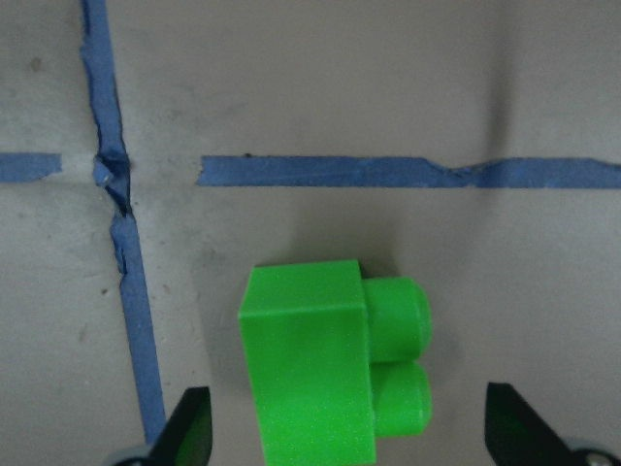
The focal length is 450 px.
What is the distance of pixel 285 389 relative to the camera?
14.0cm

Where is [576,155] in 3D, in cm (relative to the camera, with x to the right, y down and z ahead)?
(8.4, -2.5, 14.4)

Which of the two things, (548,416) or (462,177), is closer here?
(462,177)

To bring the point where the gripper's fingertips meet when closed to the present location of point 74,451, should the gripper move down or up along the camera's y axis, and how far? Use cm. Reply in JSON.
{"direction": "down", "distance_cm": 3.8}

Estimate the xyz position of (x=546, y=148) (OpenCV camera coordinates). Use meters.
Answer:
(0.074, -0.027, 0.143)

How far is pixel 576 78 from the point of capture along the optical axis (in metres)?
0.135

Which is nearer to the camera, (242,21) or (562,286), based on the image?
(242,21)

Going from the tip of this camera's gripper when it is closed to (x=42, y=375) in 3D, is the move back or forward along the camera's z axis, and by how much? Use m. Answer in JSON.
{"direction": "forward", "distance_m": 0.021}

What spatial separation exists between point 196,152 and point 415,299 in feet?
0.277

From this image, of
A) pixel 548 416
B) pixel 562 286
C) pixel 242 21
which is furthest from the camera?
pixel 548 416

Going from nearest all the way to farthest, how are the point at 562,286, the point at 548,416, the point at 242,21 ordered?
the point at 242,21, the point at 562,286, the point at 548,416

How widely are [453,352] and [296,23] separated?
128mm

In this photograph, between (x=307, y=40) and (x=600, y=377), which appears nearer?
(x=307, y=40)

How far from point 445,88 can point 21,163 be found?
0.456 feet

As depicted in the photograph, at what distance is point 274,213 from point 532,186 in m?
0.086

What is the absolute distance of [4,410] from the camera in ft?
0.618

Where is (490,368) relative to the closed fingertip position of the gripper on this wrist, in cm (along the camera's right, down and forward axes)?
(5.7, -0.5, 1.4)

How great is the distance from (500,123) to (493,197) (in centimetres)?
2.4

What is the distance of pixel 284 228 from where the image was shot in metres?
0.155

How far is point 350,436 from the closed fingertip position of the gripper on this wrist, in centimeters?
1.6

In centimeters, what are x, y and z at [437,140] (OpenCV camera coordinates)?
(3.9, -2.9, 14.3)

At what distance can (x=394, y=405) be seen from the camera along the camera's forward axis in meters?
0.149

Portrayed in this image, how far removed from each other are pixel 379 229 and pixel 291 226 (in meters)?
0.030

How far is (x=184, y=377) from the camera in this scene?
179 mm

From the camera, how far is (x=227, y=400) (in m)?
0.183

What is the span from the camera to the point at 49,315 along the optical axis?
0.559 feet

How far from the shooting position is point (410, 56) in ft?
0.441
